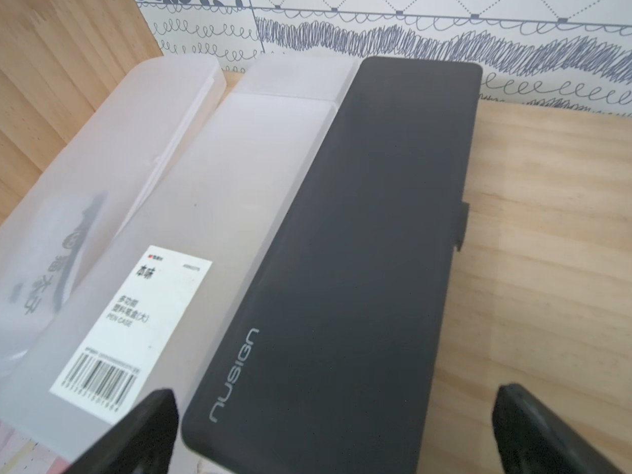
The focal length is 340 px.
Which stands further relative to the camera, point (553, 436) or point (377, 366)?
point (377, 366)

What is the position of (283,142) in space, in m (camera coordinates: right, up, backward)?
(-0.016, 0.045, -0.168)

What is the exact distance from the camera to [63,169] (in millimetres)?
202

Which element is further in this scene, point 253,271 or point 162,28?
point 162,28

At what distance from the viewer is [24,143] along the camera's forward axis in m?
0.21

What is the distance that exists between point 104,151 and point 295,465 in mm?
192

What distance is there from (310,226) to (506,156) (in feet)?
0.37

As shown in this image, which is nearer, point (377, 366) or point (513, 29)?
point (377, 366)

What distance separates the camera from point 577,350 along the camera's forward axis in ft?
0.40

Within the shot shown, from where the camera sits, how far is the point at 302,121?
0.575 feet

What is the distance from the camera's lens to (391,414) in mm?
98

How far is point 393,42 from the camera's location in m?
0.33

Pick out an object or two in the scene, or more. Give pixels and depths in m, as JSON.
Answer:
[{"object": "black case", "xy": [349, 257], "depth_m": 0.126}]

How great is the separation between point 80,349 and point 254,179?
0.09 meters

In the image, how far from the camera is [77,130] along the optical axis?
0.780ft

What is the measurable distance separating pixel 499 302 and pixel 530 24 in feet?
0.86

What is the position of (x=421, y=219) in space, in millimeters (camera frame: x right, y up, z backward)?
(41, 7, -130)

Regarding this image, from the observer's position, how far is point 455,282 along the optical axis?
142 millimetres
